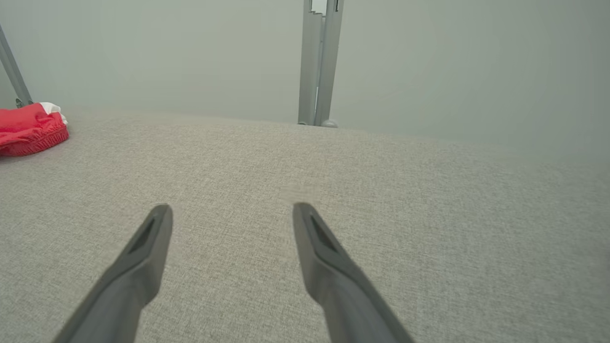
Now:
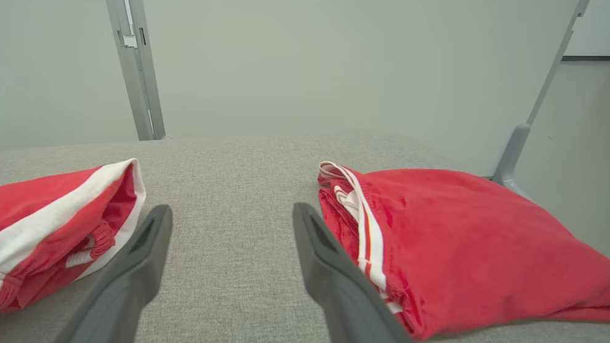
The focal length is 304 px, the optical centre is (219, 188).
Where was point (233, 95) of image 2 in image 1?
[432, 83]
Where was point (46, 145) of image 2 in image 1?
[203, 110]
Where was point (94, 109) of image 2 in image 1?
[259, 80]
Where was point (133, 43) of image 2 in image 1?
[322, 9]
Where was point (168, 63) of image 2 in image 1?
[358, 36]
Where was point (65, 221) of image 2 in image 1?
hidden
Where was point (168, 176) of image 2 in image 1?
[385, 187]
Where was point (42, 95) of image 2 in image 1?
[211, 59]
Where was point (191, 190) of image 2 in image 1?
[425, 218]
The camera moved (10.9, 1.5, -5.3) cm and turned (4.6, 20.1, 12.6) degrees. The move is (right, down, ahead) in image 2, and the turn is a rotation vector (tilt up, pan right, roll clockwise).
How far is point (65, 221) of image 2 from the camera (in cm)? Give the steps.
Match in image 1: hidden, so can't triangulate
Estimated depth ≈ 18.9 cm
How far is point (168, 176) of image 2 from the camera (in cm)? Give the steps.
Match in image 1: (385, 187)
Lens distortion: small
With the camera's turn undone = (385, 187) rotated by (-4.6, -20.1, -12.6) degrees = (264, 189)
Disparity in x = 264 - 168 = 96 px
Pixels from centre = 264 - 219 = 45 px
Depth = (focal length * move right - pixels from centre * move ahead) / disparity = (304 * 10.9 - 45 * (-5.3)) / 96 = (3313.6 - (-238.5)) / 96 = 3552.1 / 96 = 37.0 cm
